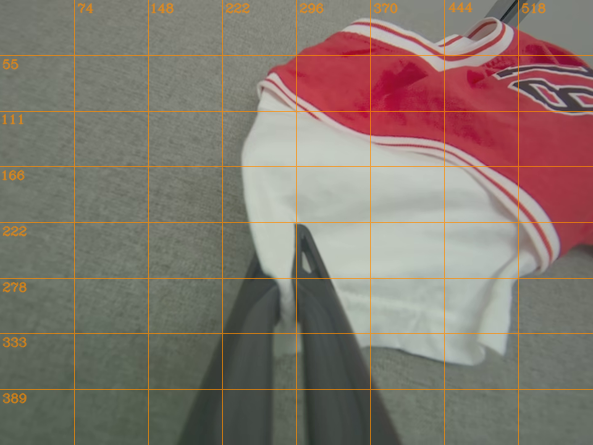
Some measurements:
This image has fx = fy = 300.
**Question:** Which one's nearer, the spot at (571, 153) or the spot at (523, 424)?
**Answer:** the spot at (523, 424)

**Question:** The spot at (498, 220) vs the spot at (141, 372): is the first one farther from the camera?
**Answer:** yes

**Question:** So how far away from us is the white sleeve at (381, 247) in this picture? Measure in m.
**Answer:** 0.118m

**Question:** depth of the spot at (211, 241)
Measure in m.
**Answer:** 0.114m

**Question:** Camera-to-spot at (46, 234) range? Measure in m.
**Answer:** 0.100m

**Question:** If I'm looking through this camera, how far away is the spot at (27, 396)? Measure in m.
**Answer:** 0.083m

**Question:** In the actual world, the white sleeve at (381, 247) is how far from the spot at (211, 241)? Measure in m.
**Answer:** 0.065m

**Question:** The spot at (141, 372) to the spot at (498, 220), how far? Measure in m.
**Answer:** 0.148m

